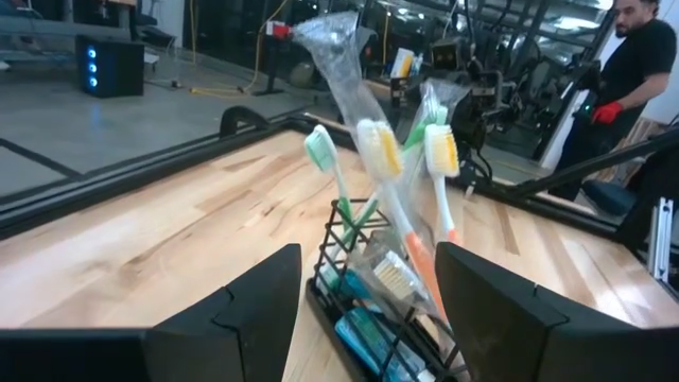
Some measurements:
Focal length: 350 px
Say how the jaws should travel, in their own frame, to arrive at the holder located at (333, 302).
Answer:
1.8 centimetres left, 14.0 centimetres down, 15.8 centimetres forward
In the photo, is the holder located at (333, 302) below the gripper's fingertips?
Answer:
yes
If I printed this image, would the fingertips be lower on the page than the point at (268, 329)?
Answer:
no
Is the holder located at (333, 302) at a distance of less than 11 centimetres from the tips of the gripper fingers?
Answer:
no
